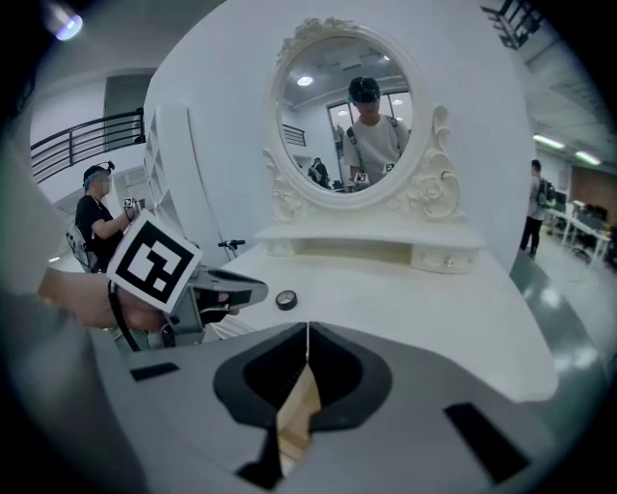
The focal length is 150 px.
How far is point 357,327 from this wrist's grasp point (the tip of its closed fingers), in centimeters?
18.0

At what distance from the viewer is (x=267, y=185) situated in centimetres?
61.9

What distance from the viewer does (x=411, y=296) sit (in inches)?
10.32

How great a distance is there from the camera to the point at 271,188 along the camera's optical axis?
58.4 centimetres

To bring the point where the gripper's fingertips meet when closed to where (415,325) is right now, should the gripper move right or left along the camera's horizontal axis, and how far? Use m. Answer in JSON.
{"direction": "right", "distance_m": 0.192}

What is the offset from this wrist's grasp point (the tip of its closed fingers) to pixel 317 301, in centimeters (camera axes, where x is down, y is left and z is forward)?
(6.4, -2.5, 20.9)

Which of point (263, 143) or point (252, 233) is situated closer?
point (263, 143)

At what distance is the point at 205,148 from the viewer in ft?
2.42

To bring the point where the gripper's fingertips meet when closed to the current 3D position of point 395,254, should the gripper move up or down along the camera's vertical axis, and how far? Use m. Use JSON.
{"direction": "up", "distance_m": 0.038}

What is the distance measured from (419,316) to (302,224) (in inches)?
19.28

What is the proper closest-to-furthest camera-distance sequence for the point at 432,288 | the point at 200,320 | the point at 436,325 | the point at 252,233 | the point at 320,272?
the point at 200,320 < the point at 436,325 < the point at 432,288 < the point at 320,272 < the point at 252,233

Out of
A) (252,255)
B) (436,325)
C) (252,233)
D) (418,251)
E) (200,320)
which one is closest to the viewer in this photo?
(200,320)

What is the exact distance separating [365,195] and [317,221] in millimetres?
202

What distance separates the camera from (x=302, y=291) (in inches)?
14.03

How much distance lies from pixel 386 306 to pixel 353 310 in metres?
0.07

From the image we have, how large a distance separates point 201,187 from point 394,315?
132.2cm

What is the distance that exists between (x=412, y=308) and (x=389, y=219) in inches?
10.94

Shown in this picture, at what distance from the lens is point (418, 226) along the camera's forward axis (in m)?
0.35

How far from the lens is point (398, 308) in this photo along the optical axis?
247 mm

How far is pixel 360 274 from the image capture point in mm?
371

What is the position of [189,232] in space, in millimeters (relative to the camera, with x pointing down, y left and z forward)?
(-126, 867, 871)

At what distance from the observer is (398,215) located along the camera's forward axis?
0.40m

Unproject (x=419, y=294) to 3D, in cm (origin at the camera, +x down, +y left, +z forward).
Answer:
(9.7, -23.5, 25.9)

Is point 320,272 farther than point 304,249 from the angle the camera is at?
No

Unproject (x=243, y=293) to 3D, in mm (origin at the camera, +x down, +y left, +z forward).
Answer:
(54, 81, 164)

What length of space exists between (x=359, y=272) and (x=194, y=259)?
0.36m
